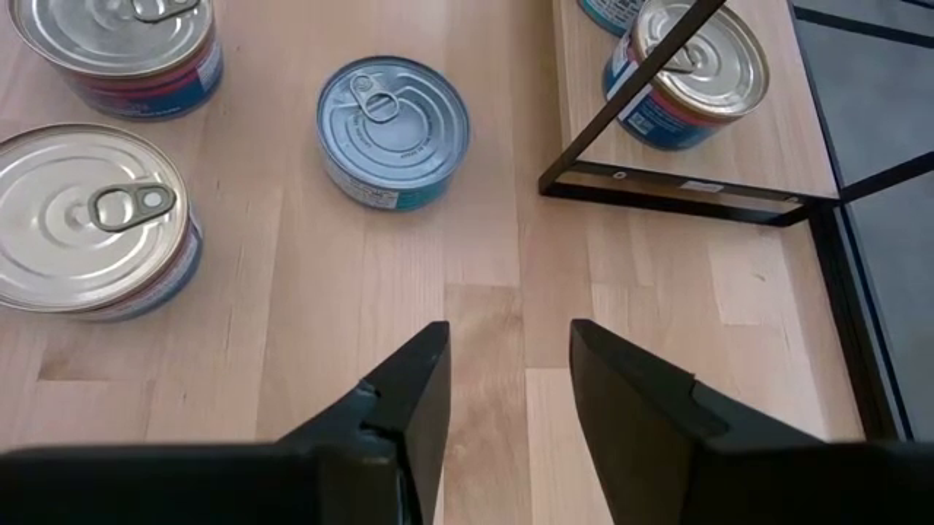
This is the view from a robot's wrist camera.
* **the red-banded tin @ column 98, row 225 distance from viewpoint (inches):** 8.0
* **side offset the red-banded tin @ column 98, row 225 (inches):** left: 6.6
